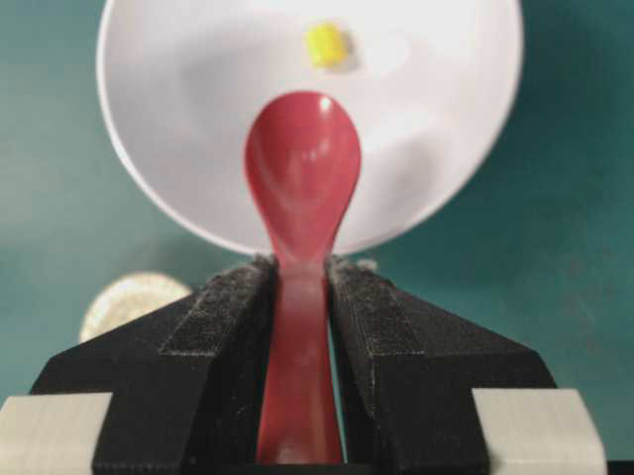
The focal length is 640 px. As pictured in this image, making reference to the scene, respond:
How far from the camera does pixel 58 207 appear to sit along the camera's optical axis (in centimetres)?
31.4

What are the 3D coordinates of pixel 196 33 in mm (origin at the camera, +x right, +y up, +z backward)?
(-49, 90, -269)

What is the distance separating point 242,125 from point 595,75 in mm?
151

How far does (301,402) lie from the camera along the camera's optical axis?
0.140 m

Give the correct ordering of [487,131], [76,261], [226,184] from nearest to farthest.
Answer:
[487,131], [226,184], [76,261]

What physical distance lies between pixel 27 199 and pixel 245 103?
0.124 m

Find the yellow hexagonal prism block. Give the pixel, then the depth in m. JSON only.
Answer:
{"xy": [325, 45], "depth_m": 0.270}

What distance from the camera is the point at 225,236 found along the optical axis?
0.748ft

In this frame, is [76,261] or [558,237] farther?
[76,261]

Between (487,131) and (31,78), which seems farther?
(31,78)

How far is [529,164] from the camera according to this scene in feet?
0.898

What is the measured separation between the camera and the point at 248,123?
27.8cm

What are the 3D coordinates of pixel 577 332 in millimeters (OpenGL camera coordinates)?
(109, -36, -267)

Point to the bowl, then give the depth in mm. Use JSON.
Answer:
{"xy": [178, 59], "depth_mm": 265}

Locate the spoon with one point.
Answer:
(302, 168)

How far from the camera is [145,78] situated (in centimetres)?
25.3

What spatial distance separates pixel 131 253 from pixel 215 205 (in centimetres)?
8.0

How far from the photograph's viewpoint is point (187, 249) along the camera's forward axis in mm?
300

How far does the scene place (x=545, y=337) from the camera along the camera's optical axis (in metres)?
0.269

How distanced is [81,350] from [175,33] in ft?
0.658
